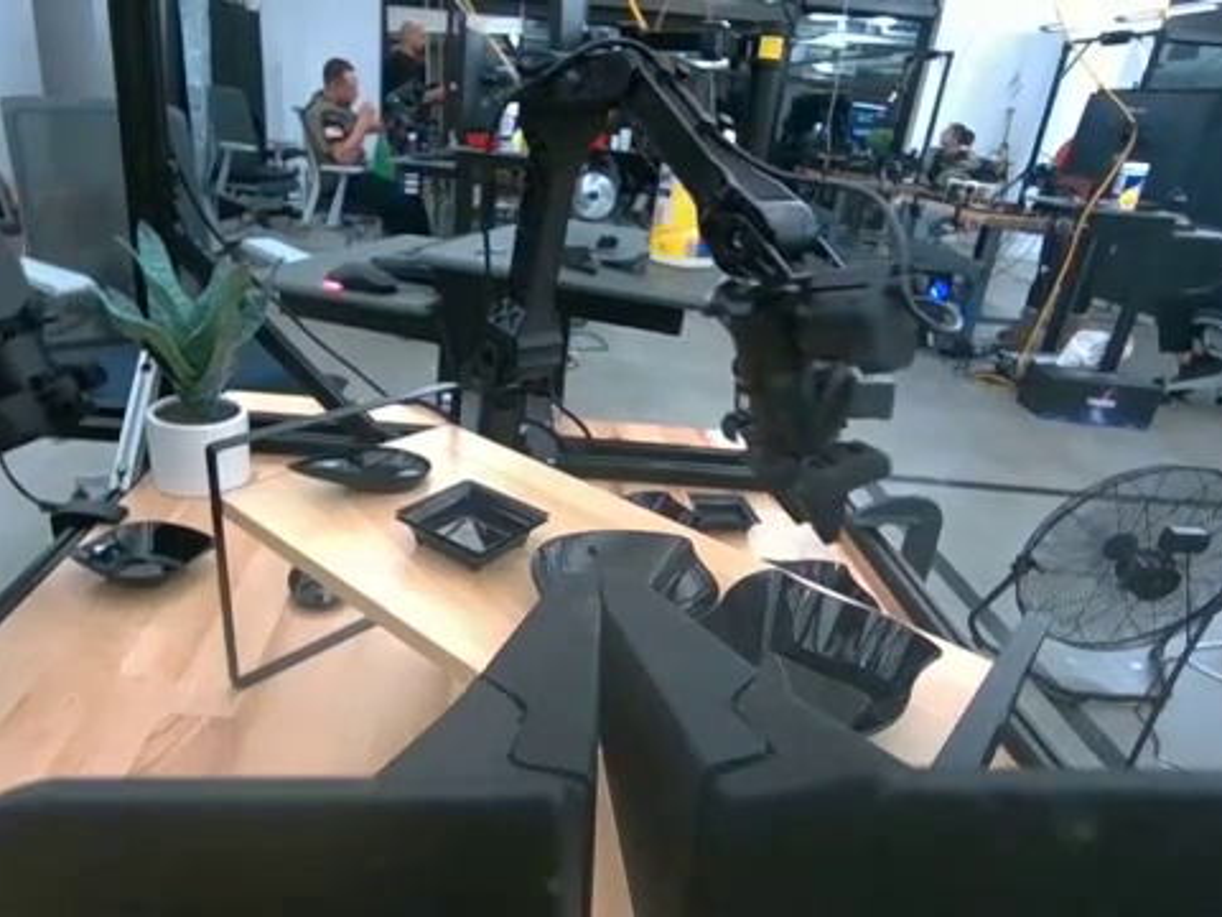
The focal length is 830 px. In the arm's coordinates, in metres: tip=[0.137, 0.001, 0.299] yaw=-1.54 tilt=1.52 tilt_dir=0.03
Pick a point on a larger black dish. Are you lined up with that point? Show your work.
Larger black dish: pixel (647, 551)
Spot straight below the gripper: below the image
Offset right in the image ≈ 0.066 m
Offset up in the image ≈ 0.274 m
Image right, in the arm's axes = (cos(yaw), sin(yaw)) = (cos(-1.54), sin(-1.54)) = (0.031, -1.000)
Image up, in the arm's axes = (-sin(yaw), cos(yaw)) = (1.000, 0.031)
Move = offset right × image right + offset up × image up = 0.066 × (0.031, -1.000) + 0.274 × (1.000, 0.031) = (0.276, -0.058) m
New position = tip + move = (0.137, 0.001) + (0.276, -0.058) = (0.413, -0.057) m
Distance to move = √(0.276² + (-0.058)²) = 0.282 m
Lined up (within 0.02 m)? 0.282 ≥ 0.02, so no
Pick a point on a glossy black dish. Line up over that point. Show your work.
Glossy black dish: pixel (851, 658)
Spot straight below the gripper: below the image
Offset right in the image ≈ 0.148 m
Offset up in the image ≈ 0.206 m
Image right, in the arm's axes = (cos(yaw), sin(yaw)) = (cos(-1.54), sin(-1.54)) = (0.031, -1.000)
Image up, in the arm's axes = (-sin(yaw), cos(yaw)) = (1.000, 0.031)
Move = offset right × image right + offset up × image up = 0.148 × (0.031, -1.000) + 0.206 × (1.000, 0.031) = (0.211, -0.142) m
New position = tip + move = (0.137, 0.001) + (0.211, -0.142) = (0.348, -0.141) m
Distance to move = √(0.211² + (-0.142)²) = 0.254 m
Lined up before the move (within 0.02 m)? 0.254 ≥ 0.02, so no
